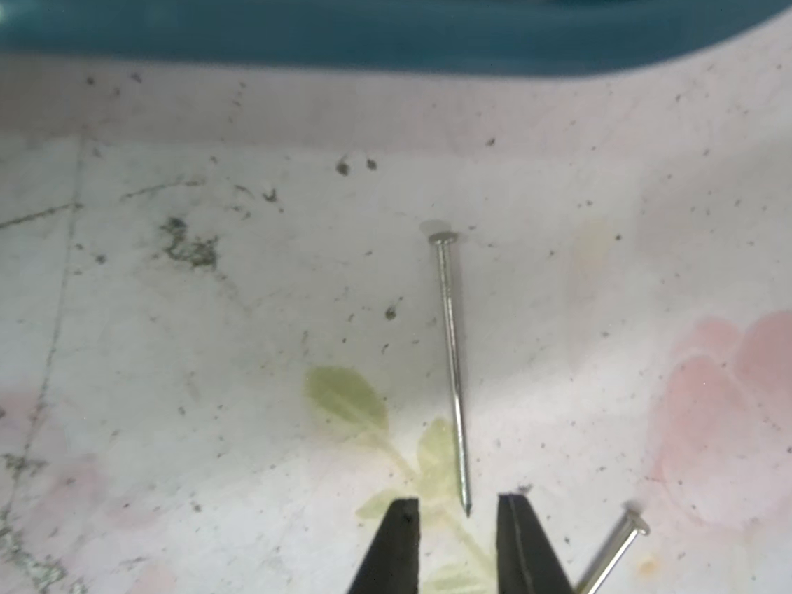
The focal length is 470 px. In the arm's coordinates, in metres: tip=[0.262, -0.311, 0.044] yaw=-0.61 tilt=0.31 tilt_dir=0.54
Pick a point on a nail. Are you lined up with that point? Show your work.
Nail: pixel (452, 373)
Going straight down, the gripper lands at: (446, 440)
Offset right in the image ~ 0.001 m
Offset up in the image ~ 0.018 m
Image right, in the arm's axes = (cos(yaw), sin(yaw)) = (cos(-0.61), sin(-0.61)) = (0.820, -0.573)
Image up, in the arm's axes = (-sin(yaw), cos(yaw)) = (0.573, 0.820)
Move = offset right * image right + offset up * image up = 0.001 * (0.820, -0.573) + 0.018 * (0.573, 0.820) = (0.011, 0.014) m
Target = tip + move = (0.262, -0.311) + (0.011, 0.014) = (0.273, -0.297) m
Distance to move = sqrt(0.011**2 + 0.014**2) = 0.018 m
Lined up (within 0.02 m)? 0.018 < 0.02, so yes
